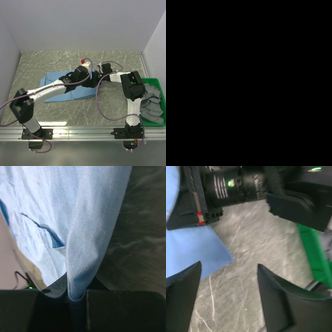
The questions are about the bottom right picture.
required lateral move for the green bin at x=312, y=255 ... right
